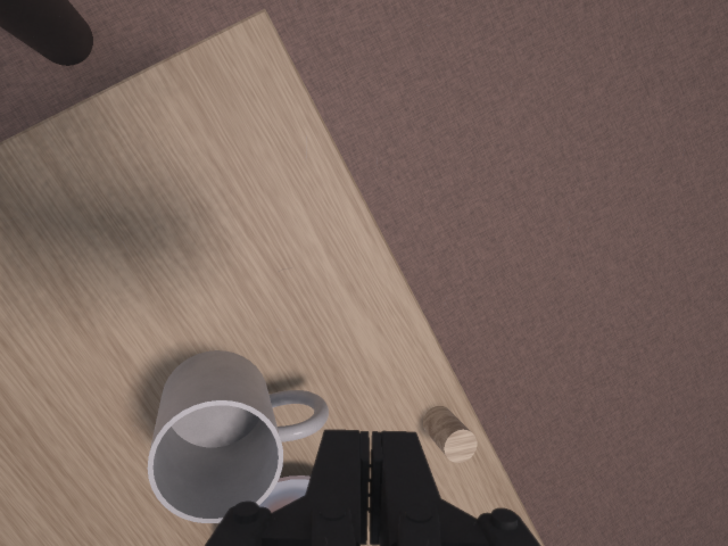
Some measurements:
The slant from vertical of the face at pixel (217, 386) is 0 deg.
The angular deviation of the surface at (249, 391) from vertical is 0 deg.
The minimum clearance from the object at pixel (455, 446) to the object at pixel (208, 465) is 10.0 cm.
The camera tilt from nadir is 18 deg.
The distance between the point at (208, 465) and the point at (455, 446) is 18.3 cm.
